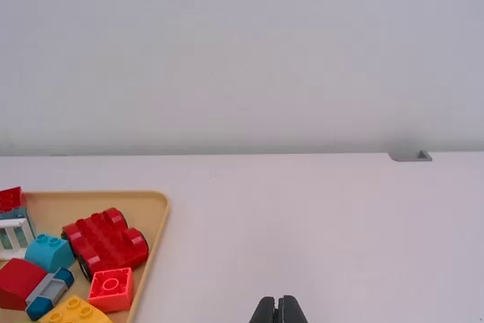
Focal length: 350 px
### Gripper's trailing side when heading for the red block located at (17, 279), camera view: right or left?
right

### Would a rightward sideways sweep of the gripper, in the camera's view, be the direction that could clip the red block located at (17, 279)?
no

